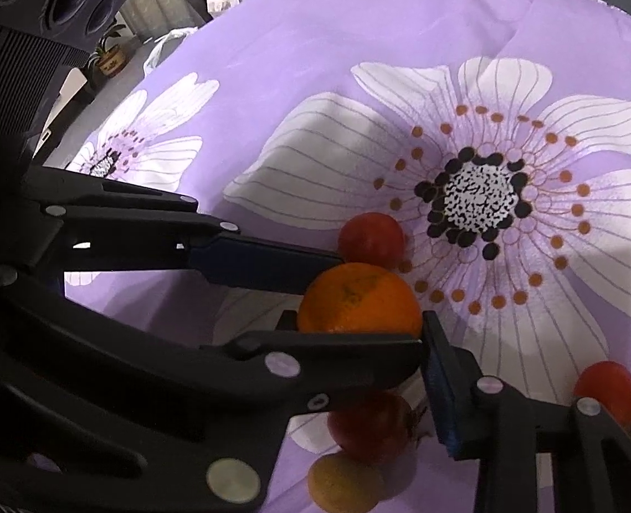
The point at (413, 262) and the point at (528, 394): which is further from the camera?

The point at (413, 262), I'd say.

More than 44 millimetres between the camera and the point at (216, 241)? (yes/no)

Yes

Of the point at (431, 275) and the point at (126, 216), is the latter farther from the camera? (yes/no)

No

Is the point at (367, 101) farther from the camera than the point at (486, 152)? (yes/no)

Yes

